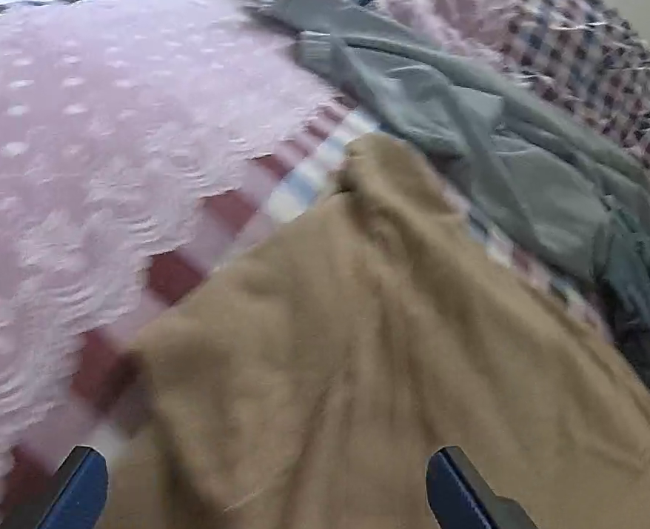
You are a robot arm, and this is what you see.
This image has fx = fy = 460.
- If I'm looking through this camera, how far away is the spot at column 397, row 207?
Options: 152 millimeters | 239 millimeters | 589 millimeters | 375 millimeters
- 239 millimeters
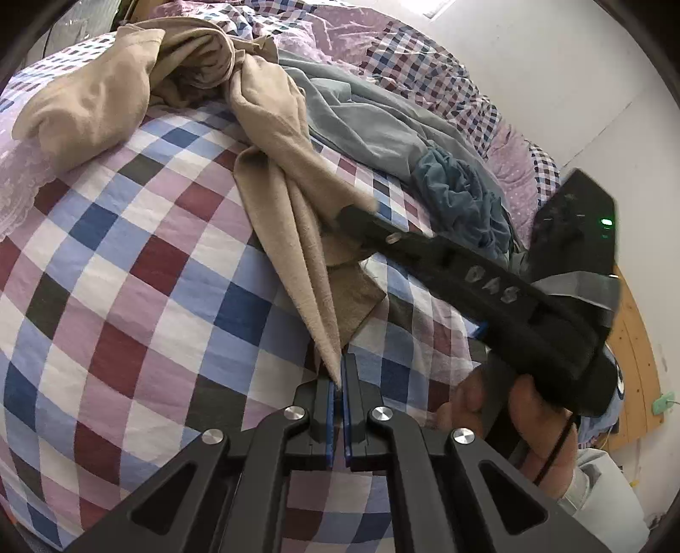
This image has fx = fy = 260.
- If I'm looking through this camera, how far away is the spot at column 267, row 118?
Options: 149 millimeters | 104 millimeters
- 149 millimeters
